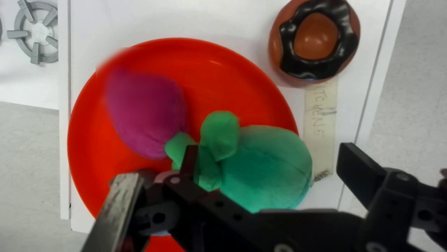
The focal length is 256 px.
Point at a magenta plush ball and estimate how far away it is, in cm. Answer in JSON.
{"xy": [148, 112], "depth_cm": 17.1}
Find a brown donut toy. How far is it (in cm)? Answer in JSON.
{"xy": [314, 38], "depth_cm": 17.1}
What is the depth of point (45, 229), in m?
1.282
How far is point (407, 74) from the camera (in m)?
1.005
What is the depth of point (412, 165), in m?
1.078
